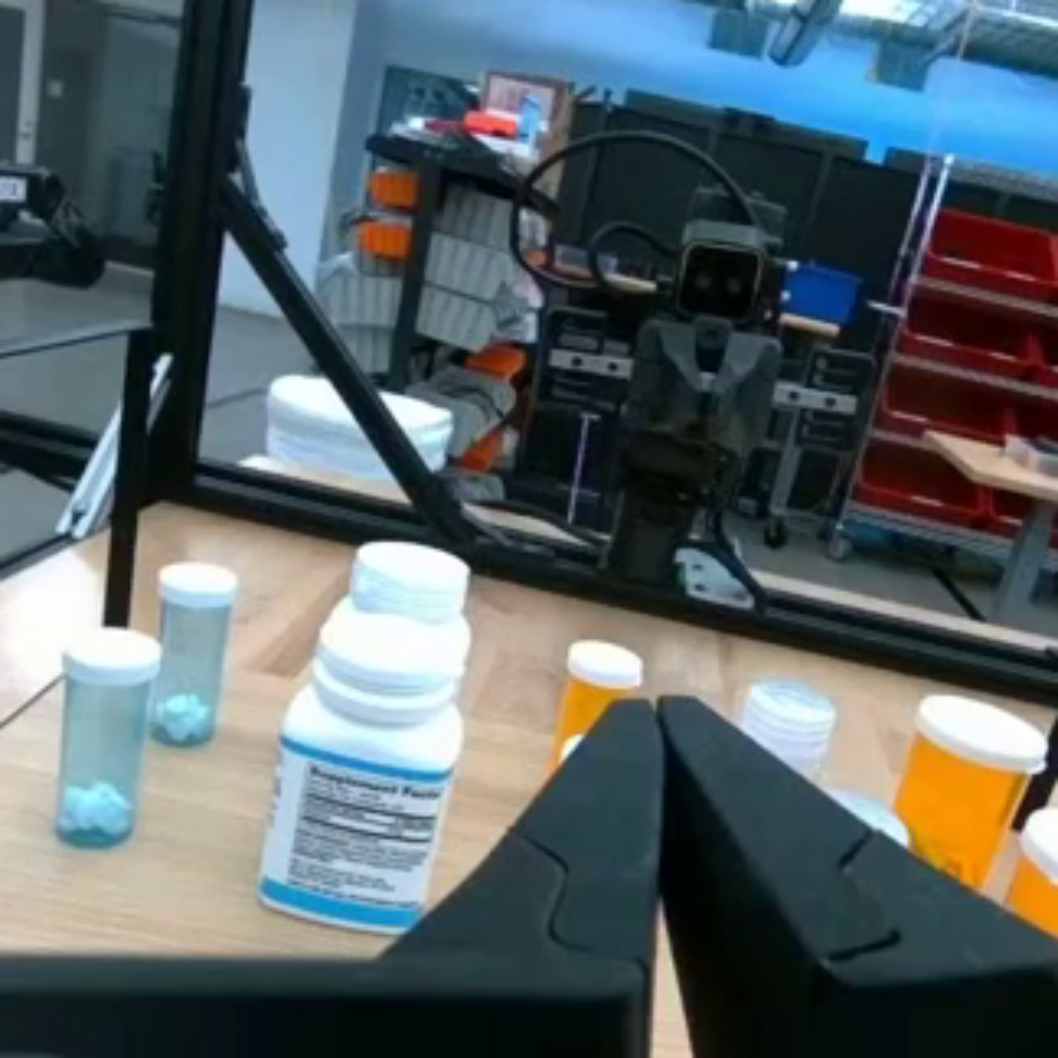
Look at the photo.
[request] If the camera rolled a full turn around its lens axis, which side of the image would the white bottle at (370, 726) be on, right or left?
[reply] Left.
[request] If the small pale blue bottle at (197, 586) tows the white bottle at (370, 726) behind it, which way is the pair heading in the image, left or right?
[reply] Left.
